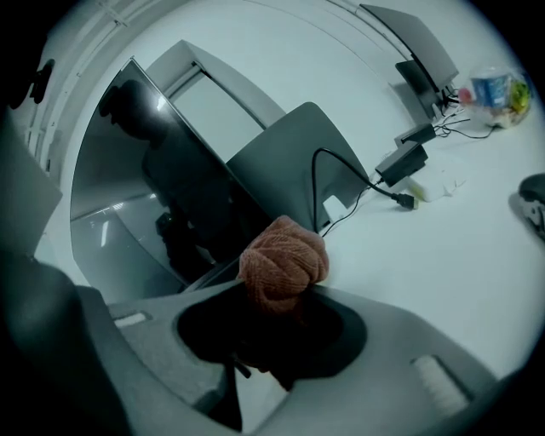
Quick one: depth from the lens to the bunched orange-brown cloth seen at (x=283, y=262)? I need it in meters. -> 0.094 m
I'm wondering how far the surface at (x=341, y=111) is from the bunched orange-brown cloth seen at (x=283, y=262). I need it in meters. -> 0.462 m
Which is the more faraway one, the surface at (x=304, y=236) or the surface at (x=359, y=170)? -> the surface at (x=359, y=170)
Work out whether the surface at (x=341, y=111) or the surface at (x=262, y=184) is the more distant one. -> the surface at (x=341, y=111)
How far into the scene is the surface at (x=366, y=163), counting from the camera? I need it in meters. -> 0.326 m
